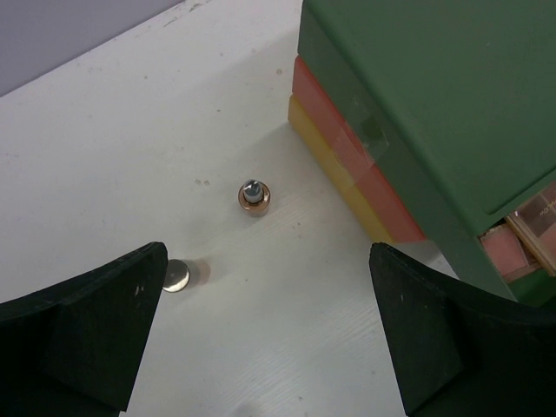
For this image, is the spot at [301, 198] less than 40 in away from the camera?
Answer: Yes.
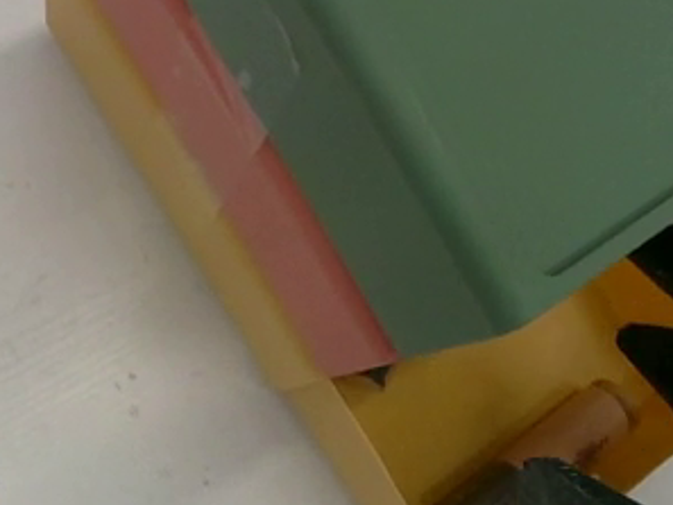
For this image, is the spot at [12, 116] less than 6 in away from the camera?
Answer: No.
